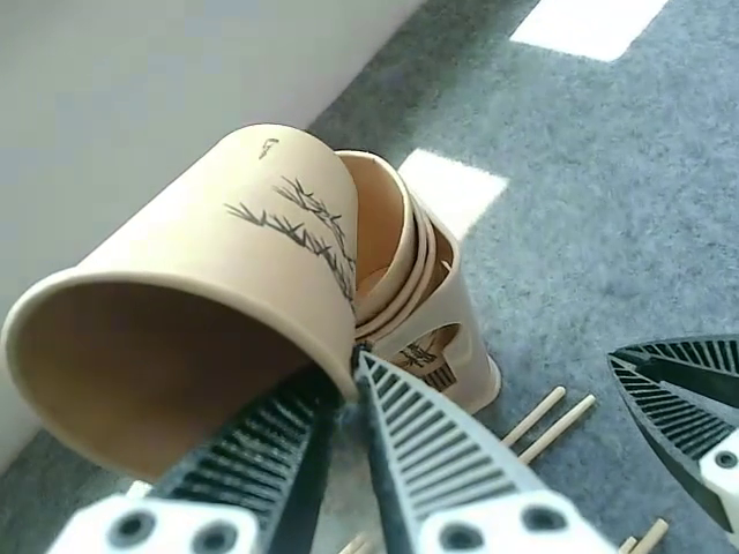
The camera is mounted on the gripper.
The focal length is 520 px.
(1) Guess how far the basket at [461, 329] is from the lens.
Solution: 232 millimeters
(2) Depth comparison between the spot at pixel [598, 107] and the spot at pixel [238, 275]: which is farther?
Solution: The spot at pixel [598, 107]
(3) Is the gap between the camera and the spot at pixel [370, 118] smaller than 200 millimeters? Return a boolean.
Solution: False
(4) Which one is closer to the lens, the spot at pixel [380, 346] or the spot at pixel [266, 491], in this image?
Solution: The spot at pixel [266, 491]
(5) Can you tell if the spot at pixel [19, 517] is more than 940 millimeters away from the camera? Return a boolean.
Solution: False
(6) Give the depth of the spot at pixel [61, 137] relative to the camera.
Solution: 347 millimeters
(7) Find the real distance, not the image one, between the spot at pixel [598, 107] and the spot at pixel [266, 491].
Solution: 408 millimeters
